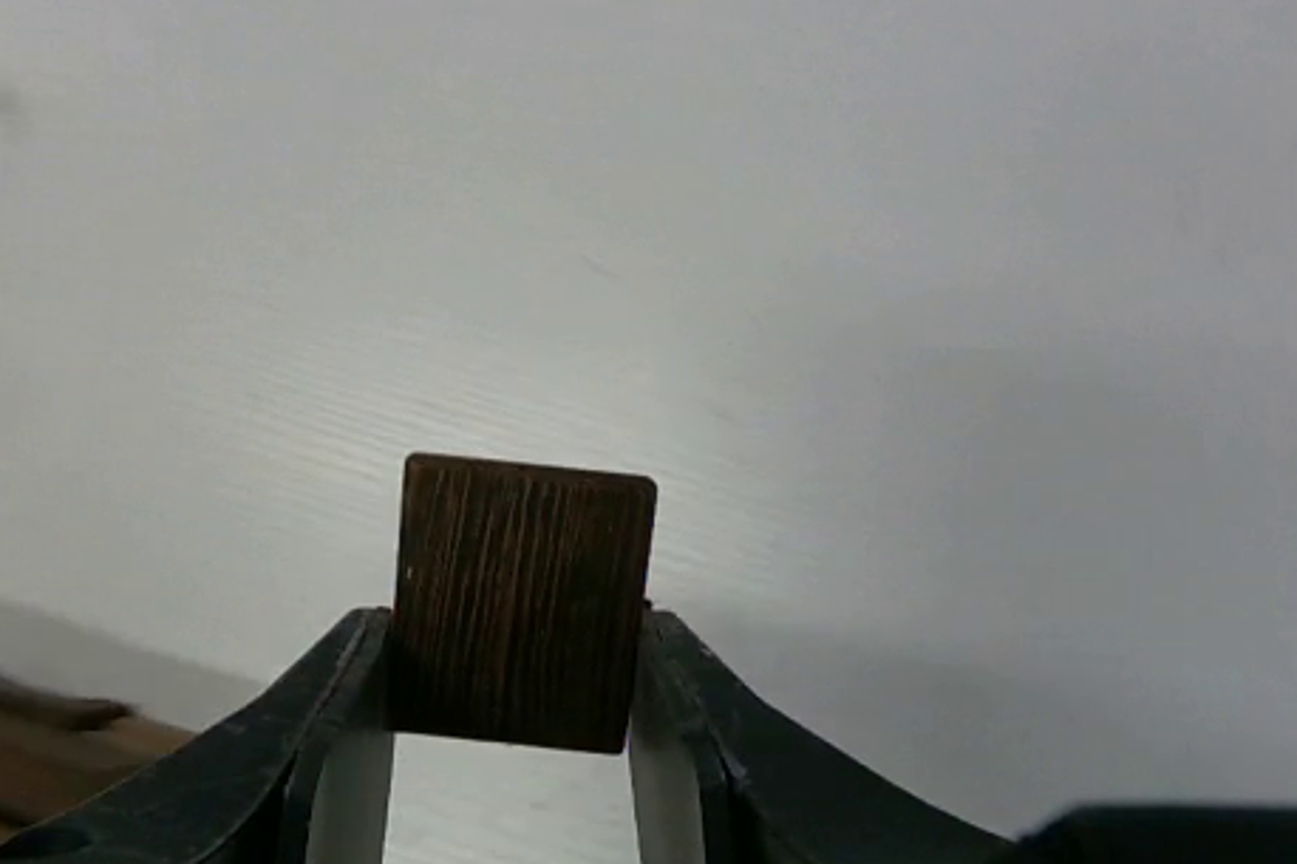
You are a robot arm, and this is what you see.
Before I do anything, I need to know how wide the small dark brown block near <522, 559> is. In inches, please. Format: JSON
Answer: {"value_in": 1.1}
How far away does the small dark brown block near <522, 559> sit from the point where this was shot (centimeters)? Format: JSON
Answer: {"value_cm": 13.1}
